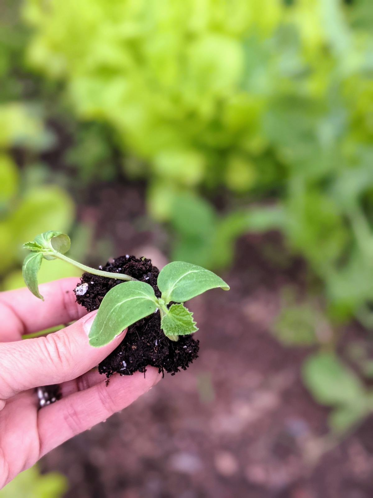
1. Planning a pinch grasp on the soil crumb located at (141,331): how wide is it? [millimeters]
40
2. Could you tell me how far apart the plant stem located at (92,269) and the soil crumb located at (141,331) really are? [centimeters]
4.2
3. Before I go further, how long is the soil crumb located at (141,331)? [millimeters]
63
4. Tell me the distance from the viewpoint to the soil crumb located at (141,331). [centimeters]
30.3
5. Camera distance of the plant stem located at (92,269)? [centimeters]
28.5
